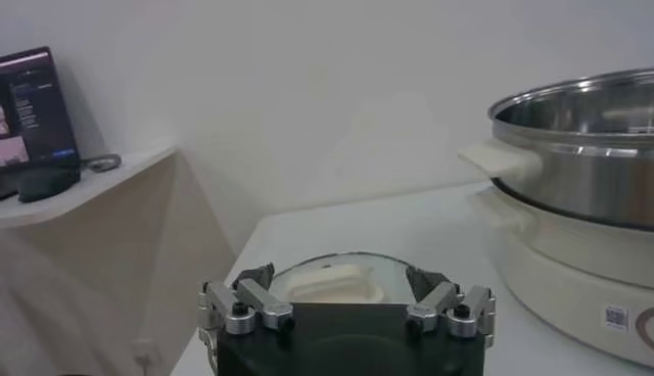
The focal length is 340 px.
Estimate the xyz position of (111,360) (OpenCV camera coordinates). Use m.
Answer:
(-0.666, 0.523, 1.022)

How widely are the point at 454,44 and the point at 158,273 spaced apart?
89.5 cm

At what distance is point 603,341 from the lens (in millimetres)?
312

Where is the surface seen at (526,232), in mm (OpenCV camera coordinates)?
(194, 42, 326)

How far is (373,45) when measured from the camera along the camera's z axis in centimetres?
66.0

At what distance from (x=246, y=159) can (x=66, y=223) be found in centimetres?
52.8

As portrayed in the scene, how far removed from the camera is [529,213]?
0.32m

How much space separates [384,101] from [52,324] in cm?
114.3

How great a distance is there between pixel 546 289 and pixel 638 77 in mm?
294

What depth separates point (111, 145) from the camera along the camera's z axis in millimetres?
779

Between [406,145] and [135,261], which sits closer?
[406,145]

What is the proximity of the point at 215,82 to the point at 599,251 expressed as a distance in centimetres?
69.4

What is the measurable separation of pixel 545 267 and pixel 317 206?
1.684 ft

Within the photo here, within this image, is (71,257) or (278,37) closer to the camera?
(278,37)

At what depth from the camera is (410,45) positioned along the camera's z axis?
655 millimetres

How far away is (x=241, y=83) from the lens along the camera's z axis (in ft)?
2.31

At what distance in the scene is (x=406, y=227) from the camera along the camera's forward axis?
616mm

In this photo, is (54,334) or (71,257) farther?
(54,334)

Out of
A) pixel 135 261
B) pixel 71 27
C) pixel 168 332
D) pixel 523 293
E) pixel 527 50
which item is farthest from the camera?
pixel 168 332

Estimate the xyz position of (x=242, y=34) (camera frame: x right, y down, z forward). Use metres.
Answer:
(-0.173, -0.313, 0.674)

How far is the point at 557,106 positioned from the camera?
437mm

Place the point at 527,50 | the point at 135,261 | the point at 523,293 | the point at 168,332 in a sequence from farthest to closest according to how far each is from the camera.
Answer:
the point at 168,332
the point at 135,261
the point at 527,50
the point at 523,293

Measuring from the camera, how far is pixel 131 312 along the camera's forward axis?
0.95 meters
